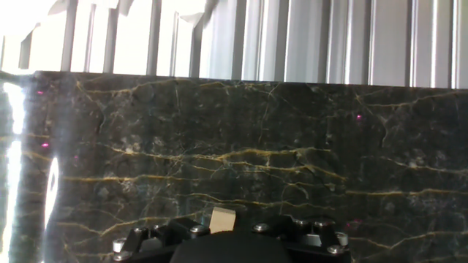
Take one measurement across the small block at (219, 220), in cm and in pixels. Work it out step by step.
Physical size ≈ 2.0 cm
Edge pixels: (211, 219), (234, 224)
Size in the image = sqrt((234 - 211)^2 + (224 - 219)^2) = 24 px
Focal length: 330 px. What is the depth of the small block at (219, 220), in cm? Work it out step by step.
Depth = focal length * physical size / size in the image = 330 * 2.0 / 24 = 27.5 cm
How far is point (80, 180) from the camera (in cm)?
30.3
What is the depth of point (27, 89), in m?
0.311
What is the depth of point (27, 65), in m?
0.313
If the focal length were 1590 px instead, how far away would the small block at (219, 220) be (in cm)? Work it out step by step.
Depth = focal length * physical size / size in the image = 1590 * 2.0 / 24 = 132.5 cm
